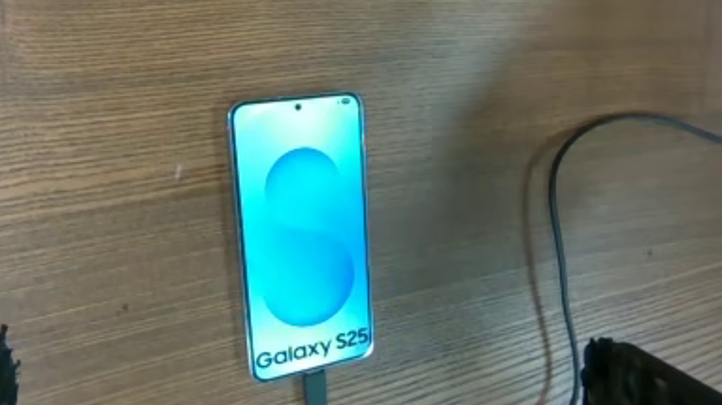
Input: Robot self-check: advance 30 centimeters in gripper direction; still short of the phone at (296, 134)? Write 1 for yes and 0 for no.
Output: 0
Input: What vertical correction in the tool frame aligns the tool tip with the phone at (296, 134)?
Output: down: 5.3 centimeters
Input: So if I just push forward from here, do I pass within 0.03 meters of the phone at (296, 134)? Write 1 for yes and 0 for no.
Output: 0
